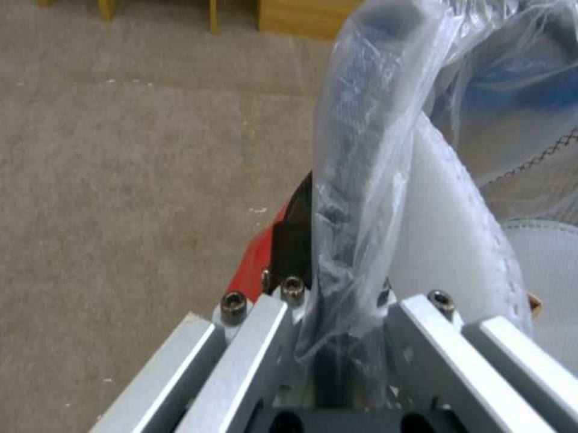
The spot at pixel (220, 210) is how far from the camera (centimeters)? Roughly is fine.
about 64 cm
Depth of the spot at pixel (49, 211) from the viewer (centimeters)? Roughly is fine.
about 56 cm
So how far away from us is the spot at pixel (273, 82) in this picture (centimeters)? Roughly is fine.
about 91 cm
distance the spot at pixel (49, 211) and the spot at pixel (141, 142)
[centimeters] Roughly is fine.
about 21 cm
